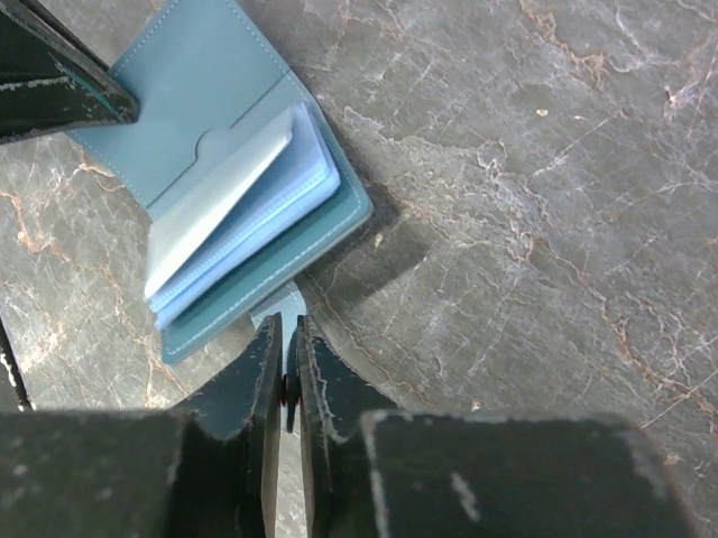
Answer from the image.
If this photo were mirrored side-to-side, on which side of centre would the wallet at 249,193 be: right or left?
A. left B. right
B

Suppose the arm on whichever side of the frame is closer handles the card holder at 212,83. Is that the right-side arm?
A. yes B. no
B

